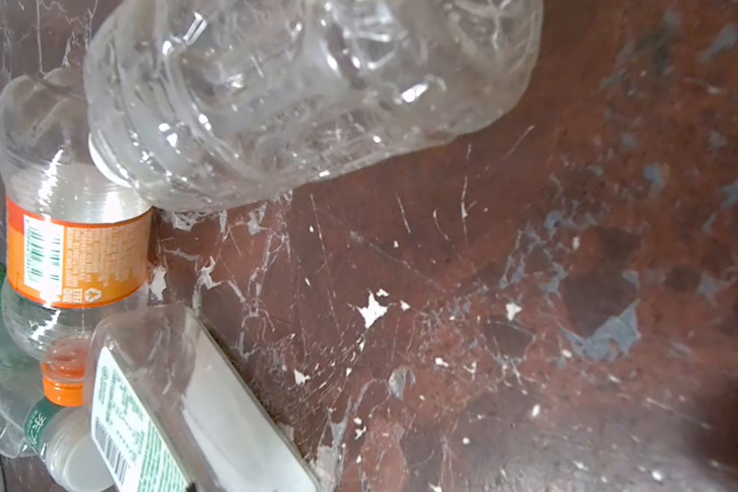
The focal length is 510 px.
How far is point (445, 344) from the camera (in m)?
0.15
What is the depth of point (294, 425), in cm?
20.0
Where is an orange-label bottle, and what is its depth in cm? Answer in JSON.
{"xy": [75, 266], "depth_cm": 22.1}
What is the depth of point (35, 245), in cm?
21.4
